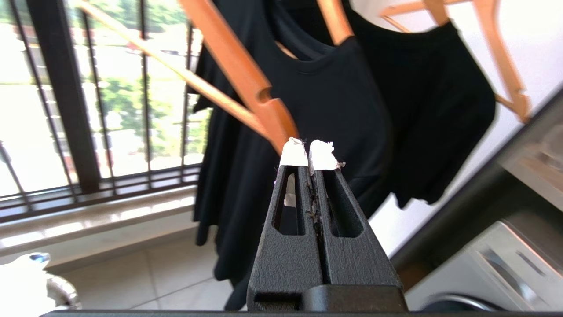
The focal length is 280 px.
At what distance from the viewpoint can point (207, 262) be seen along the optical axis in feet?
4.377

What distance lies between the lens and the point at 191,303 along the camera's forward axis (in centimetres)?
119.8

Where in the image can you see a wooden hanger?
(237, 75)

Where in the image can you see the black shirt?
(352,110)

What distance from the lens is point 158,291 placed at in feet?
3.929

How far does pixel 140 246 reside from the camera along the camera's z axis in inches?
50.23
